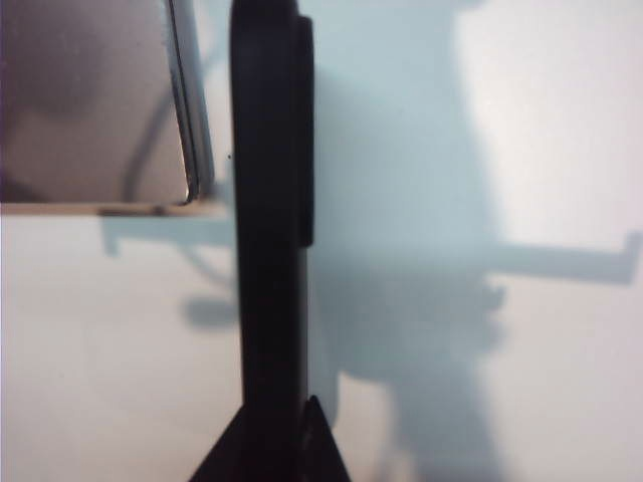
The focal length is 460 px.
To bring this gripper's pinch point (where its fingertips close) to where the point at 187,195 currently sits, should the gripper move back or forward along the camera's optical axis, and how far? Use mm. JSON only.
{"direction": "forward", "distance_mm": 50}

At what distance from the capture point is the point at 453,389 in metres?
0.17

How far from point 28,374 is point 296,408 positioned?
0.630 ft

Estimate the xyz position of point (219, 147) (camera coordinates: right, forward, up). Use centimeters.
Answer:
(-3.7, 15.7, 3.2)

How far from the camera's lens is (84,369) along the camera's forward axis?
0.662 ft

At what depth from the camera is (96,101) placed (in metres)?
0.14

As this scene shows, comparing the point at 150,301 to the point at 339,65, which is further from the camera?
the point at 150,301

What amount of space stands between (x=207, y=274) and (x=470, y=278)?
9.7cm

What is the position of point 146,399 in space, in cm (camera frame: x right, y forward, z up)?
(-8.0, 20.2, -7.0)

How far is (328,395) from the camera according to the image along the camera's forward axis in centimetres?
18.4

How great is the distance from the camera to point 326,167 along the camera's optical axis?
0.15 meters

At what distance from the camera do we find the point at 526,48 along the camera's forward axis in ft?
0.43

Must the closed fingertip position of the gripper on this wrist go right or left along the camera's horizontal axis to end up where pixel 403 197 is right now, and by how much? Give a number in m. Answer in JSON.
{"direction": "right", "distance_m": 0.034}

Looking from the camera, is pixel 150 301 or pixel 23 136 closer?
pixel 23 136

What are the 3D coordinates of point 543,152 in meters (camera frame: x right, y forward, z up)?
(0.066, 0.140, 0.027)

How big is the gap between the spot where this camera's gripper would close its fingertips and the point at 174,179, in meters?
0.08

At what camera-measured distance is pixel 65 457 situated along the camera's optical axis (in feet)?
0.73

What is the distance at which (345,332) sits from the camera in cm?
17.3

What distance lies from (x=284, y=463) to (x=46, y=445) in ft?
0.69

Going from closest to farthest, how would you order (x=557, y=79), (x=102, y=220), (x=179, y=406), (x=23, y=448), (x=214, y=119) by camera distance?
1. (x=557, y=79)
2. (x=214, y=119)
3. (x=102, y=220)
4. (x=179, y=406)
5. (x=23, y=448)

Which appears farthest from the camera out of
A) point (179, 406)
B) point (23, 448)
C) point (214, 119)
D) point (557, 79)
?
point (23, 448)

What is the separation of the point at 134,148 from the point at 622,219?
0.15 metres

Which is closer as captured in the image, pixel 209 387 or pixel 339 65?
pixel 339 65

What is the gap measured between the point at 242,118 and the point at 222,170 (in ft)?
0.33

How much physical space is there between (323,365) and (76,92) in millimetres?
126

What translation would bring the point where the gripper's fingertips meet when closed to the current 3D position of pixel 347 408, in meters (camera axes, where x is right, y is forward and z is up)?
(0.017, 0.089, -0.031)

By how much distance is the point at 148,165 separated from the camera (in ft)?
0.47
